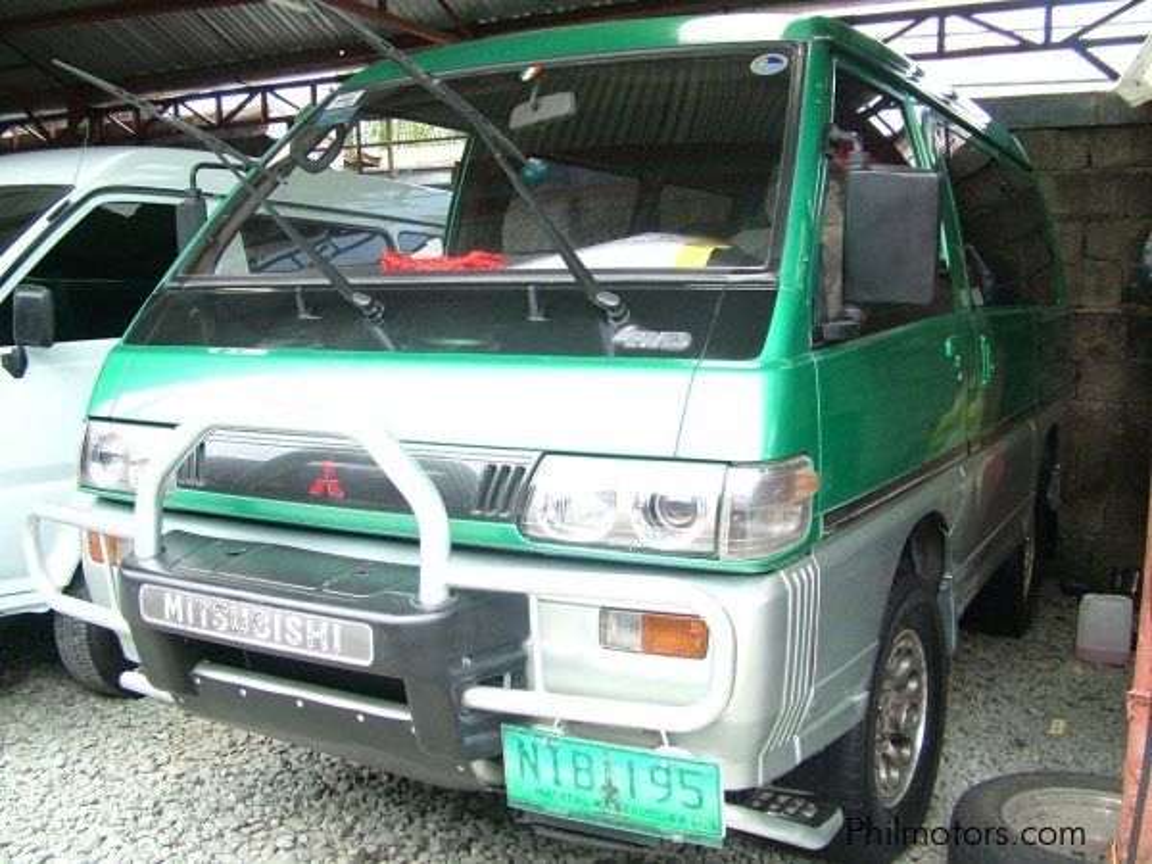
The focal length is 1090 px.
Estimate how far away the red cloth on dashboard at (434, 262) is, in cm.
293.0
